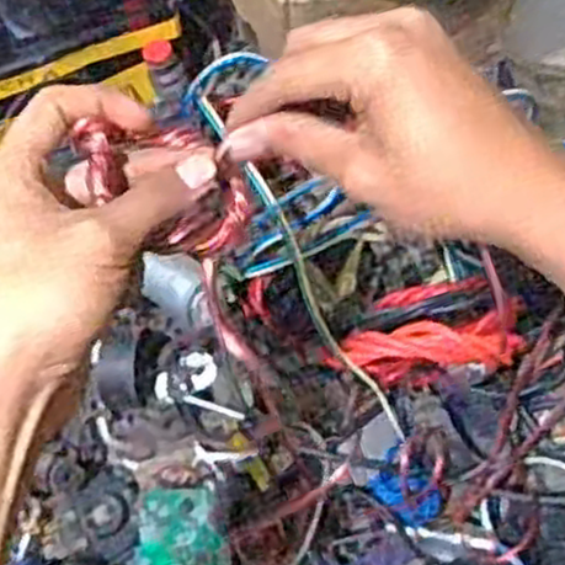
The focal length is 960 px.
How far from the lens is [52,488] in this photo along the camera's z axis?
2.685 feet

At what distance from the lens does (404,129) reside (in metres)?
0.35

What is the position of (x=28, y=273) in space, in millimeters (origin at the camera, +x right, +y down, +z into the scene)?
(-93, -4, 364)

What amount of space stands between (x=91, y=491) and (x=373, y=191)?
0.52 metres

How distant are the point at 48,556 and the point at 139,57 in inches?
17.37

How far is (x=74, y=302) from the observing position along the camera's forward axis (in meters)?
0.37

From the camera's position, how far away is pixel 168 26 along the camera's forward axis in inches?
35.60

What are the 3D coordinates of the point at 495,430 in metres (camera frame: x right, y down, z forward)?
(0.165, 0.112, 0.748)

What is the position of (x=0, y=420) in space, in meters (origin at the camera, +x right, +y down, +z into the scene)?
(-0.099, 0.047, 0.356)

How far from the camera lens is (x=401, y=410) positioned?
74.5 centimetres

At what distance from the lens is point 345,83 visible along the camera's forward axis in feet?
1.16

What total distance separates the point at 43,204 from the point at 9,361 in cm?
6.5

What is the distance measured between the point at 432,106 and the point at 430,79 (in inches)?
0.40

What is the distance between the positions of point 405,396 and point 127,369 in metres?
0.22

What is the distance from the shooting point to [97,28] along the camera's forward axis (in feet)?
2.89

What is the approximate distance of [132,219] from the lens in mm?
380

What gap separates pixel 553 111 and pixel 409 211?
21.95 inches

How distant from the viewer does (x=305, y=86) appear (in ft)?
1.21
